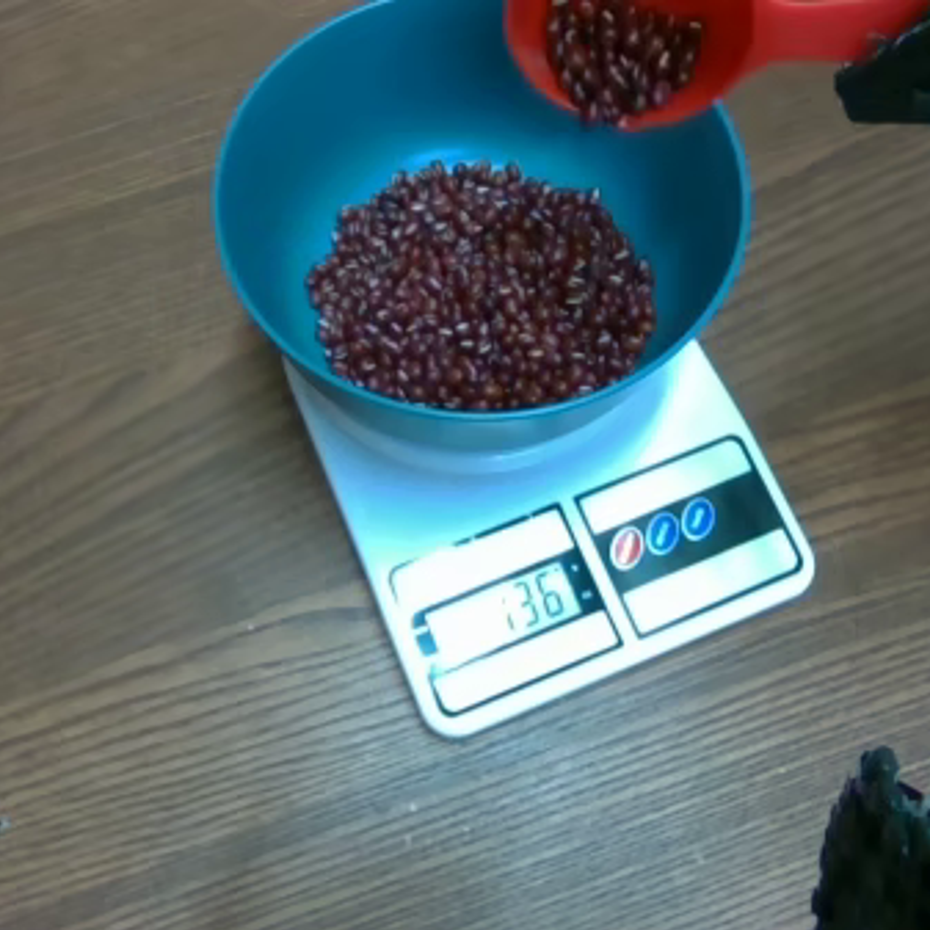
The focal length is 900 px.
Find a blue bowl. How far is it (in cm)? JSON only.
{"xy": [393, 95], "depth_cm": 33.5}
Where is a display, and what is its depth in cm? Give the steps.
Position in the image: (520, 605)
Opposite edges: (438, 640), (571, 586)
Size in the image = √((571 − 438)² + (640 − 586)²) = 144 px
True size ≈ 5.1 cm
Depth = focal length × true size ÷ size in the image = 900 × 5.1 ÷ 144 = 31.9 cm
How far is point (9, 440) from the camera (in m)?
0.367
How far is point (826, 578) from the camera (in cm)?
33.5
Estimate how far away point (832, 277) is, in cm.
38.4
